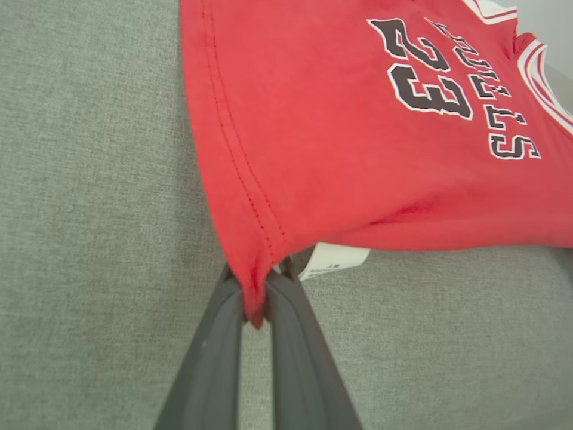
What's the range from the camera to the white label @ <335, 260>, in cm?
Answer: The white label @ <335, 260> sits about 13.1 centimetres away.
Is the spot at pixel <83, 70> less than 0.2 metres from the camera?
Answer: yes
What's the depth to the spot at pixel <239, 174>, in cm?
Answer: Its depth is about 11.0 centimetres.
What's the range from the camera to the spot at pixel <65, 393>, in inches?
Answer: The spot at pixel <65, 393> sits about 3.5 inches away.
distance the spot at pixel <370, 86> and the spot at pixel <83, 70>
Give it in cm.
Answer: Around 15.4 centimetres, point to point.
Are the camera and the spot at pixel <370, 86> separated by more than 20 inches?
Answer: no
